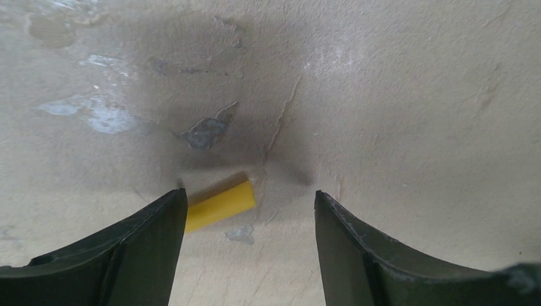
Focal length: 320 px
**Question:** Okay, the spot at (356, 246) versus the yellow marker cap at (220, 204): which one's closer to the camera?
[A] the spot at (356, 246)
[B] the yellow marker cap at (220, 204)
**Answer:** A

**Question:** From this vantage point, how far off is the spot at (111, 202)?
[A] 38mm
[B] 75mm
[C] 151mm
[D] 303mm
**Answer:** C

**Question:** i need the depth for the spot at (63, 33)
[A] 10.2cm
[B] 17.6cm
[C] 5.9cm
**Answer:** A

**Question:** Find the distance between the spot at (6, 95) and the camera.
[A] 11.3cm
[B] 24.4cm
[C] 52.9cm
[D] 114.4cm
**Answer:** A

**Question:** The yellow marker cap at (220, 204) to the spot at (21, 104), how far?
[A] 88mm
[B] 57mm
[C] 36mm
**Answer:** A

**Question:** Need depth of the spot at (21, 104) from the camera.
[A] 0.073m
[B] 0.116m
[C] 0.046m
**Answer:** B

